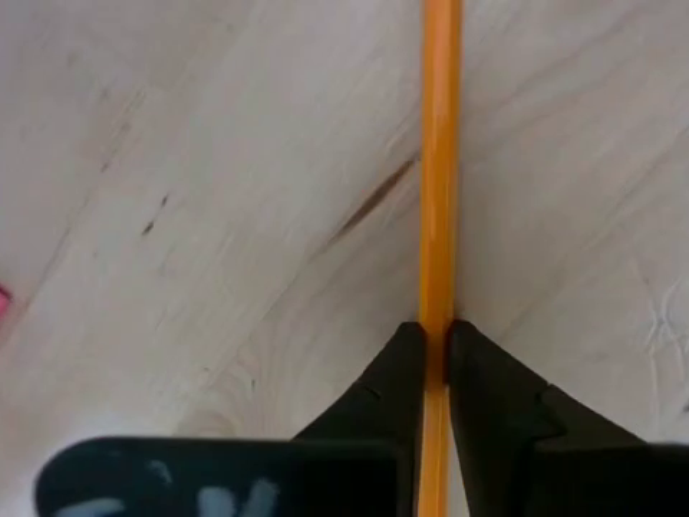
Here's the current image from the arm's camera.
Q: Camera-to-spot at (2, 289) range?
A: 11.1 centimetres.
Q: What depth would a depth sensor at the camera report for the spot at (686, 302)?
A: 9.2 centimetres.
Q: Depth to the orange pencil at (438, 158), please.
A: 9.2 centimetres.
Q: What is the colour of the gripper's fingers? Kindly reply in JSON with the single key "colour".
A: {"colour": "black"}
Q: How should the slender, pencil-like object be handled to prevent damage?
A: Gently, without bending it.
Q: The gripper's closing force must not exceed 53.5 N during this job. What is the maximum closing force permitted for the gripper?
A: 53.5 N
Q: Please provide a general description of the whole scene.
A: A long, slender, pencil-like object lies on a pale wooden surface with visible grain and dark marks. The two fingers of a gripper are positioned on either side of it. A small part of another object is visible at the left edge of the photo.
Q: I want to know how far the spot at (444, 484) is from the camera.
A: 10.2 centimetres.
